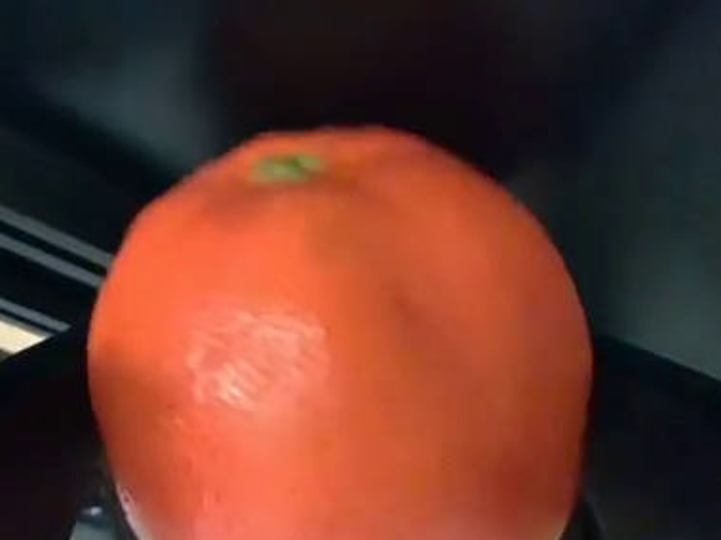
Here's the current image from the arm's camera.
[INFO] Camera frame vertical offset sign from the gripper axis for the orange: up
